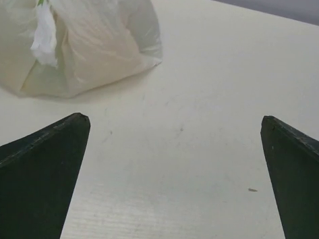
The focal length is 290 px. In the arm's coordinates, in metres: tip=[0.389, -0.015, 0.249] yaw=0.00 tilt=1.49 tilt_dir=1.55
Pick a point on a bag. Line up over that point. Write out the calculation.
Bag: at (44, 10)
Spot straight below the gripper: (133, 213)
Error right in the image ≈ -0.123 m
Error up in the image ≈ 0.165 m
Image right, in the arm's axes = (cos(yaw), sin(yaw)) = (cos(0.00), sin(0.00)) = (1.000, 0.000)
Image up, in the arm's axes = (-sin(yaw), cos(yaw)) = (0.000, 1.000)
Move = error right × image right + error up × image up = -0.123 × (1.000, 0.000) + 0.165 × (0.000, 1.000) = (-0.123, 0.165) m
Goal = tip + move = (0.389, -0.015) + (-0.123, 0.165) = (0.266, 0.150) m
Length of the move = √((-0.123)² + 0.165²) = 0.206 m
Lined up to begin with (within 0.02 m)? 0.206 ≥ 0.02, so no
